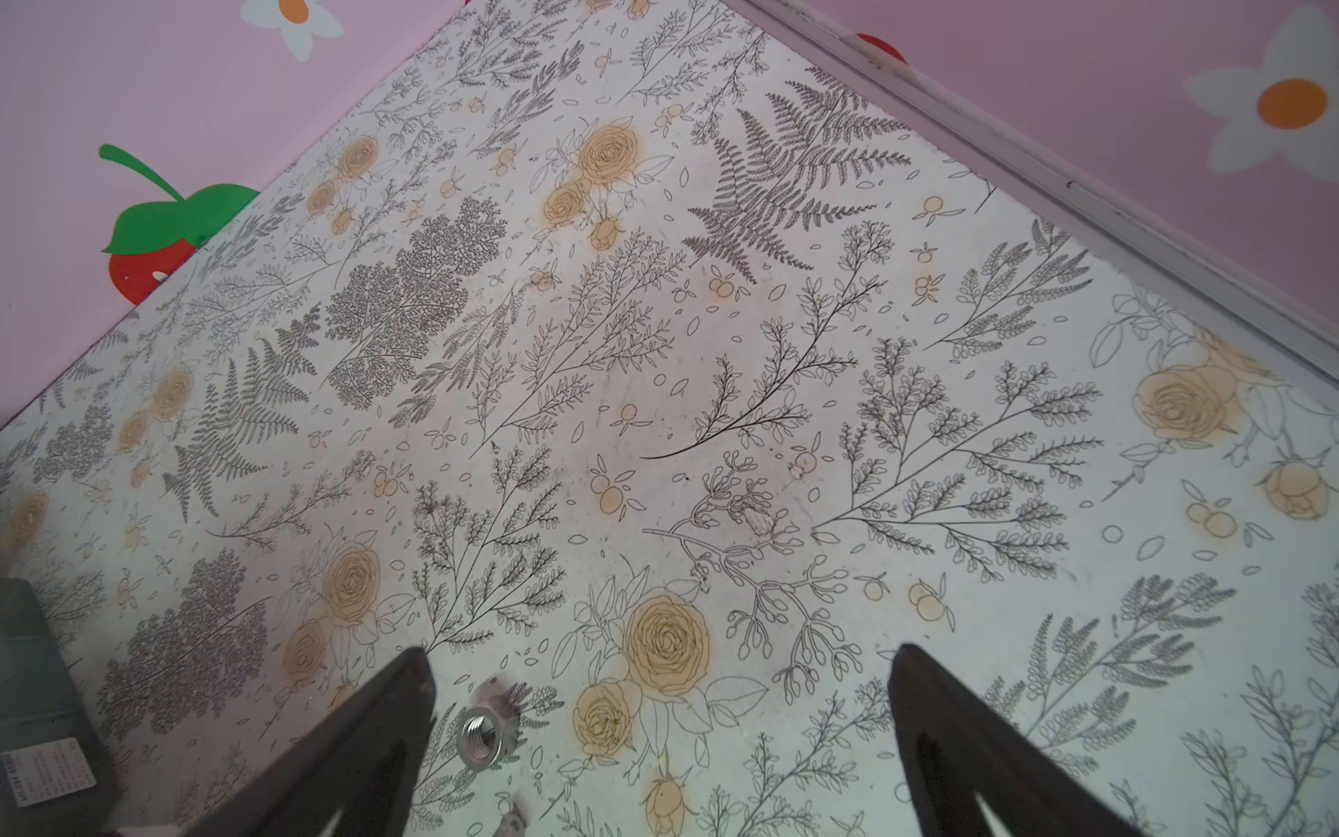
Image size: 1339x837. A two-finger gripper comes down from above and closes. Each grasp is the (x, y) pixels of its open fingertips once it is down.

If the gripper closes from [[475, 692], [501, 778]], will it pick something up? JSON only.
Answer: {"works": true}

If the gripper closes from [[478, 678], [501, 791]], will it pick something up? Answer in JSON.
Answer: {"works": true}

